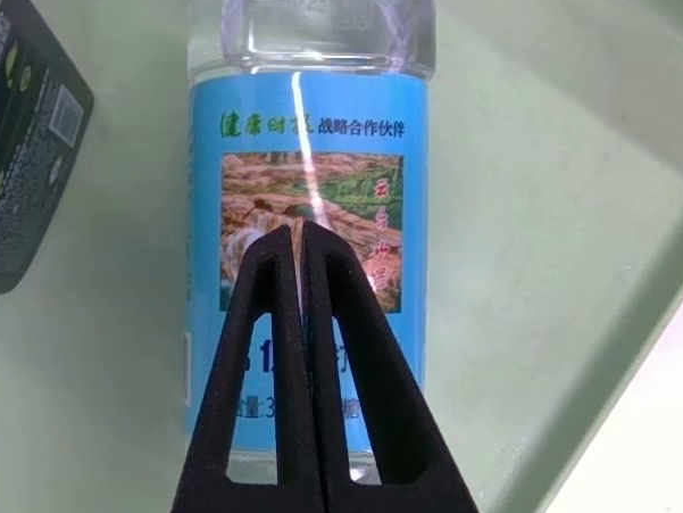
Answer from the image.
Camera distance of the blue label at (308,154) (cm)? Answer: I'd say 15.8cm.
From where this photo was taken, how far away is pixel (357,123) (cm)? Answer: It's 16.0cm away.
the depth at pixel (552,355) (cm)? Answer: I'd estimate 23.4cm.
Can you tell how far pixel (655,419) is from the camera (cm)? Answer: Approximately 24.2cm.
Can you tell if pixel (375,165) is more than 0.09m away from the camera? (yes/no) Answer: Yes.
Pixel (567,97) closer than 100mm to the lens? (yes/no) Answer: No.
